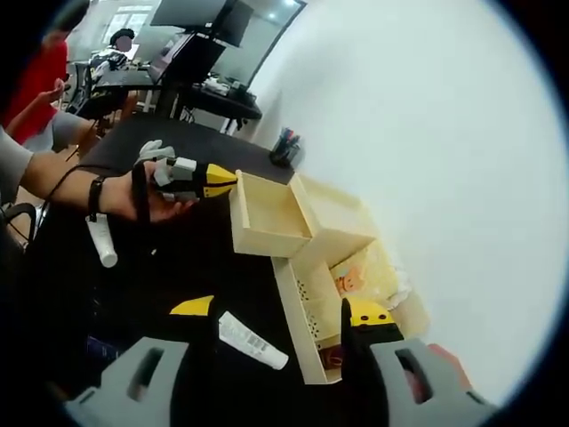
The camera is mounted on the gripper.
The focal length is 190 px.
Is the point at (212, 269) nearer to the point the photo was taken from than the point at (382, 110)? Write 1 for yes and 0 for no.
1

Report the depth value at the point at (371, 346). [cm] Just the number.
5.7

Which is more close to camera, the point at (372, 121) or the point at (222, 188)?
point at (222, 188)

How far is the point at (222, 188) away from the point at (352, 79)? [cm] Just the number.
63.8

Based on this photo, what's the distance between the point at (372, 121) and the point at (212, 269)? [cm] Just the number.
54.5

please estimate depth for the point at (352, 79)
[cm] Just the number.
53.9

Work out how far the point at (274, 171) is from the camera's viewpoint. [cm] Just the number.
66.1

